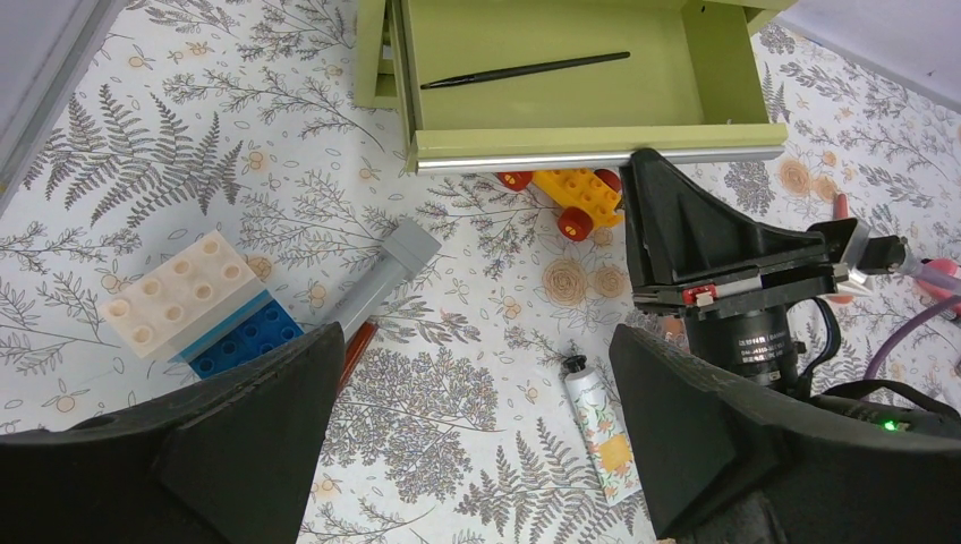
1. Would rotating the camera to the right push the flowered table cover near <214, 136> further from the centre of view?
Yes.
2. If y counts upward from the bottom of the image, does max(y of the cream tube, y of the orange toy car) equal the y of the cream tube?
No.
